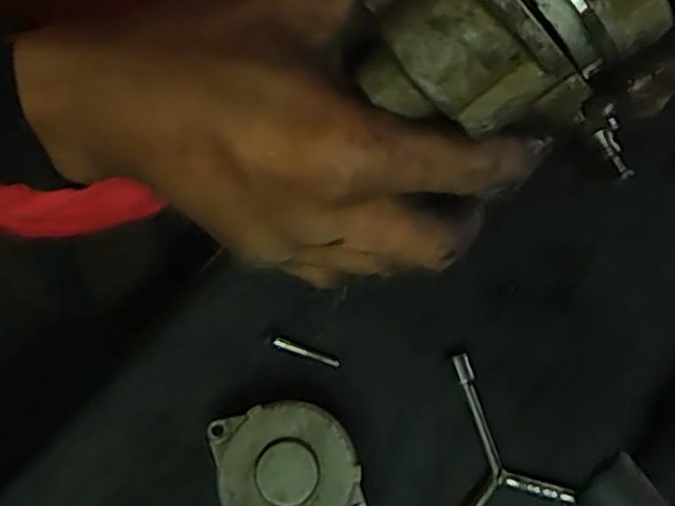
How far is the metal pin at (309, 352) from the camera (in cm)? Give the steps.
Endpoints: (270, 340), (340, 364)
Real size ≈ 4.6 cm
Size in the image = √((340 − 270)² + (364 − 340)²) = 74 px
Focal length ≈ 710 px
Depth = focal length × real size / size in the image = 710 × 4.6 / 74 = 44.1 cm
